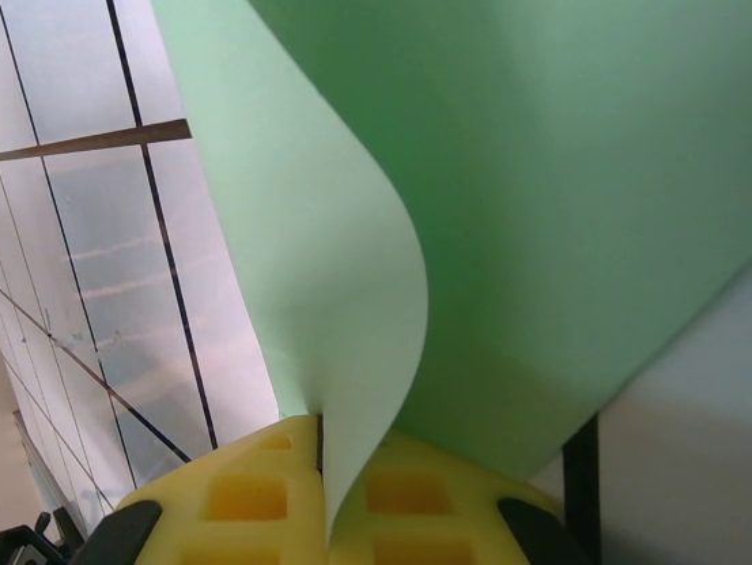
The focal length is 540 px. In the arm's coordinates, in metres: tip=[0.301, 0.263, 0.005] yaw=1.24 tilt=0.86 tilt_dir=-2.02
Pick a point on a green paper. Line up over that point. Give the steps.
Green paper: at (321, 238)
Where the gripper would land: (340, 435)
Gap right in the picture ≈ -0.002 m
Gap up in the picture ≈ 0.036 m
Picture right, in the arm's axes = (cos(yaw), sin(yaw)) = (cos(1.24), sin(1.24)) = (0.325, 0.946)
Picture up, in the arm's axes = (-sin(yaw), cos(yaw)) = (-0.946, 0.325)
Move = gap right × picture right + gap up × picture up = -0.002 × (0.325, 0.946) + 0.036 × (-0.946, 0.325) = (-0.035, 0.010) m
New position = tip + move = (0.301, 0.263) + (-0.035, 0.010) = (0.266, 0.273) m
Distance to move = √((-0.035)² + 0.010²) = 0.036 m
Already lined up (within 0.02 m)? 0.036 ≥ 0.02, so no
